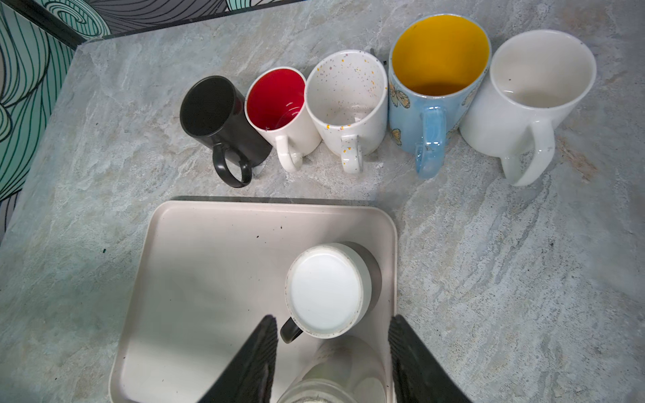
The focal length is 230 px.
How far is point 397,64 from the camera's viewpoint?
222 mm

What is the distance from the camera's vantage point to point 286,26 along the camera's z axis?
410 millimetres

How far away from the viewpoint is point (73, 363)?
34.7 centimetres

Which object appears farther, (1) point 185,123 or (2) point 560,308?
(1) point 185,123

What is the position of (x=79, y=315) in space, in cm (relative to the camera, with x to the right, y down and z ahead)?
(-40.8, 17.7, 36.6)

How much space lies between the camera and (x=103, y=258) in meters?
0.38

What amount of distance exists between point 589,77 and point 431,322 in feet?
0.84

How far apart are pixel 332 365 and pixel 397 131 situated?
235 millimetres

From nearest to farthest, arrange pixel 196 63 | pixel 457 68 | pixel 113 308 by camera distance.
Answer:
pixel 457 68 < pixel 113 308 < pixel 196 63

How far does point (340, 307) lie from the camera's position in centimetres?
17.9

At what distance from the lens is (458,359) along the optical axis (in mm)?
239

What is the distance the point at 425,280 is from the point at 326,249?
0.14 m

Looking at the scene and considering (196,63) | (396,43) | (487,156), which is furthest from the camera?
(196,63)

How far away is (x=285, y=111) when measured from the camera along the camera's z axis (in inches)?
13.13

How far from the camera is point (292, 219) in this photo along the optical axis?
31.7 centimetres

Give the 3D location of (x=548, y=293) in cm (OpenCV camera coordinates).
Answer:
(22.4, 9.2, 23.5)

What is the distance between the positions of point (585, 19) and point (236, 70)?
1.688 ft

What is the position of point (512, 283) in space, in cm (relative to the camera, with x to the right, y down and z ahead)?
(19.4, 8.6, 24.4)

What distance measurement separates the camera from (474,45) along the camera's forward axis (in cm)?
20.2

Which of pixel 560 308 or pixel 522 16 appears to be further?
pixel 522 16

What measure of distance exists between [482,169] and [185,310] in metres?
0.43

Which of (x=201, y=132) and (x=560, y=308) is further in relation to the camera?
(x=201, y=132)

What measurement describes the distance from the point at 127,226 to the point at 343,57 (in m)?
0.43
